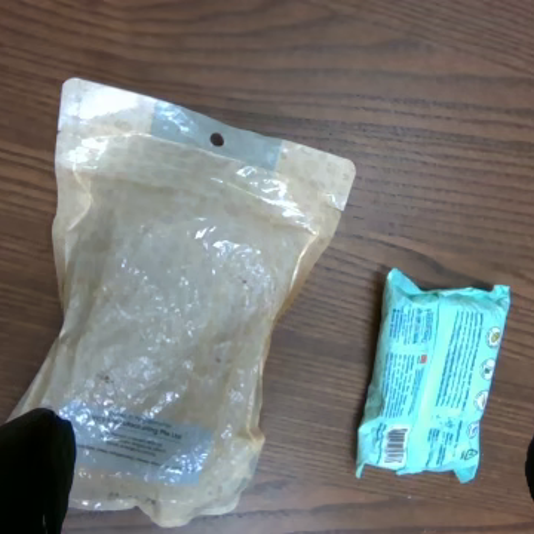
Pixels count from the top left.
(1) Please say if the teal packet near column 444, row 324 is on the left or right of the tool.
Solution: right
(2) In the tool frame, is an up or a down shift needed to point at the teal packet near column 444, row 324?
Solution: down
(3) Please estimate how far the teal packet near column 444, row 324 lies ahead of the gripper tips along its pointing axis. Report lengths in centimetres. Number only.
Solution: 16.5
